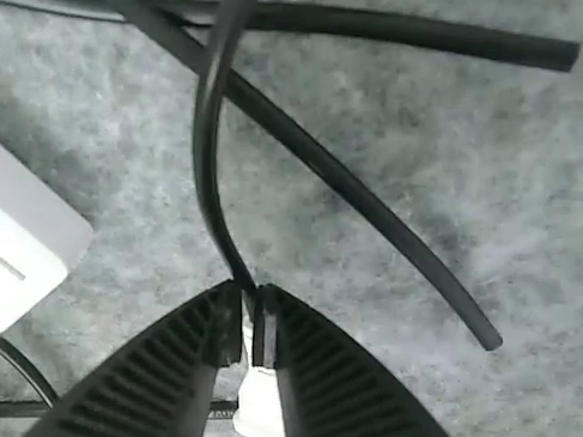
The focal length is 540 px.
The white plug seen at 259,404 has a depth from the camera of 0.17 m.
The distance separating the white plug seen at 259,404 and the point at 388,411 is roughly 0.08 m.
In camera coordinates, the point at 388,411 has a depth of 0.09 m.
